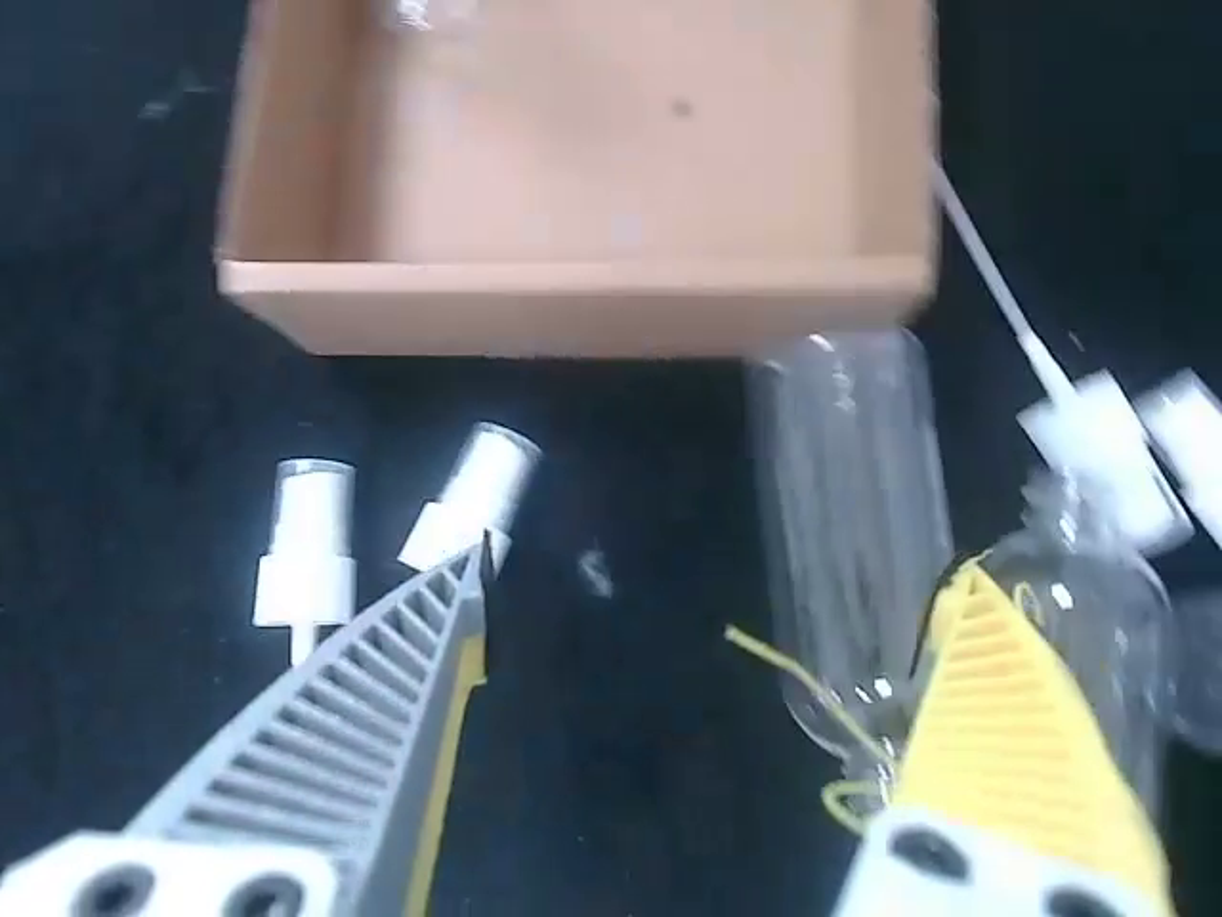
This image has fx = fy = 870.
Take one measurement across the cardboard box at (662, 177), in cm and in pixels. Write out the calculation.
True size ≈ 16.3 cm
Edge pixels: (228, 177), (927, 177)
Size in the image = 927 - 228 = 699 px
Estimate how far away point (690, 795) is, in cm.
22.0
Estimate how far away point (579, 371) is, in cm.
24.8
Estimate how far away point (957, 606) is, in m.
0.118
